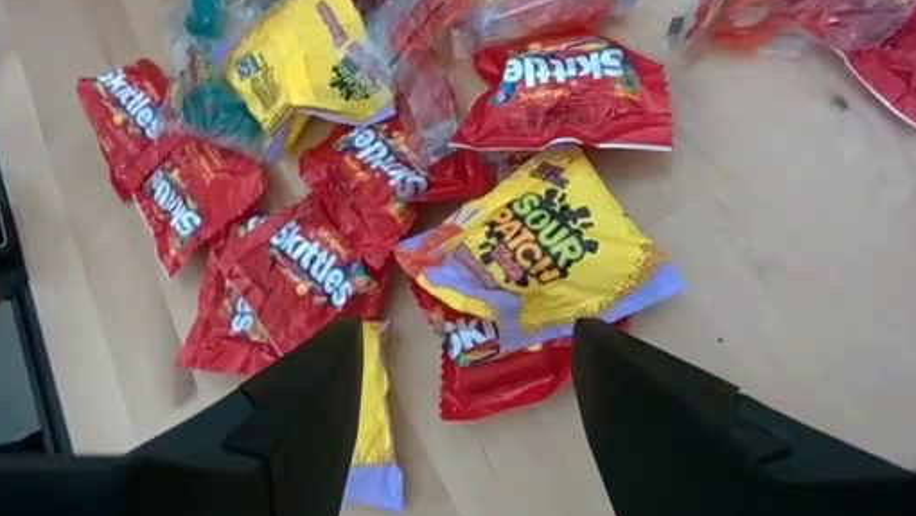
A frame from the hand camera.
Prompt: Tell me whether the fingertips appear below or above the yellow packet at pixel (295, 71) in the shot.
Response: In the shot, the fingertips are below the yellow packet at pixel (295, 71).

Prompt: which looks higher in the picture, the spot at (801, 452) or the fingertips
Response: The fingertips are higher in the picture.

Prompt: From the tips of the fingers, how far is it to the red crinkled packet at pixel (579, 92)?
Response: The gap is 144 mm.

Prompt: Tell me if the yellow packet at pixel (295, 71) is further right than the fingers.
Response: No.

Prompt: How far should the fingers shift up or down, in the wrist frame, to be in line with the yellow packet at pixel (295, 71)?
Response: Offset is 32 mm up.

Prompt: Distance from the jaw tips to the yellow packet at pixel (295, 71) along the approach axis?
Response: The yellow packet at pixel (295, 71) is 186 mm ahead.

